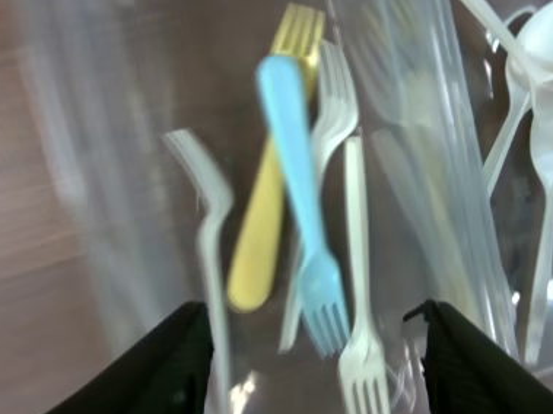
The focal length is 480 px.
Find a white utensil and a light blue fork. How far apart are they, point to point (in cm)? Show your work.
White utensil: at (361, 366), depth ≈ 27.6 cm
Light blue fork: at (280, 73), depth ≈ 25.0 cm
Gap in the image plane ≈ 17.2 cm
Depth gap = 27.6 - 25.0 = 2.6 cm
Straight-line distance = √(gap in the image plane² + depth gap²) = √(17.2² + 2.6²) = 17.4 cm
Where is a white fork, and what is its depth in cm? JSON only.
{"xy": [339, 110], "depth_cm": 26.3}
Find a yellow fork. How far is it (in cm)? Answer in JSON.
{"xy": [299, 34], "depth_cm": 25.9}
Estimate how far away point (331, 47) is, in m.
0.26
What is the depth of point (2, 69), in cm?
23.6
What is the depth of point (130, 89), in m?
0.25
